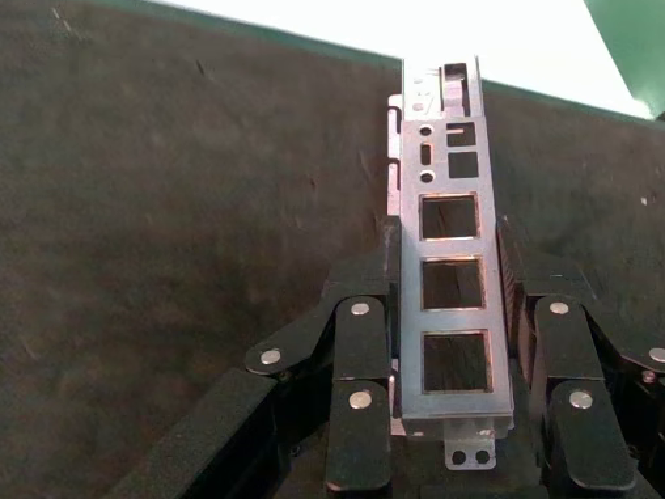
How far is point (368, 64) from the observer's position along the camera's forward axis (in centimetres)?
23.6

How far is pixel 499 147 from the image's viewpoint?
24.0 cm

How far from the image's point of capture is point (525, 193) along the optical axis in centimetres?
23.5

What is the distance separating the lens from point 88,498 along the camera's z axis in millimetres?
149

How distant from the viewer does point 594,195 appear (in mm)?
245

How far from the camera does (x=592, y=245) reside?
233mm

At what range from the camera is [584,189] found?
24.5 cm

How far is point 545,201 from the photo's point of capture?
0.774 feet

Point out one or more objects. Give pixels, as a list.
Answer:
- container floor (121, 202)
